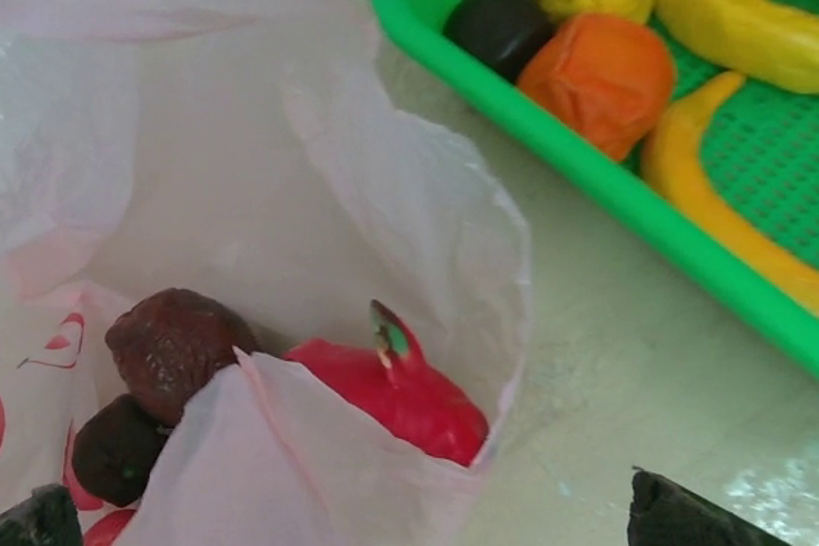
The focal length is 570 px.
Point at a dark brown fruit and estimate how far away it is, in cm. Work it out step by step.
Location: (178, 338)
Edge pixels: (128, 389), (220, 303)
Span in the image = sqrt((220 - 128)^2 + (389 - 303)^2) = 126 px
Actual span: about 6.6 cm
Depth = focal length * actual span / span in the image = 570 * 6.6 / 126 = 29.9 cm
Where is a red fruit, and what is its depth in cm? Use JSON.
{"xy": [389, 382], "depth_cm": 23.9}
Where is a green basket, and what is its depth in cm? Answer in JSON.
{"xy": [762, 141], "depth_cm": 30.0}
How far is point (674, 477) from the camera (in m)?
0.28
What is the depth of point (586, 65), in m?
0.27
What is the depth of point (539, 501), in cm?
29.9
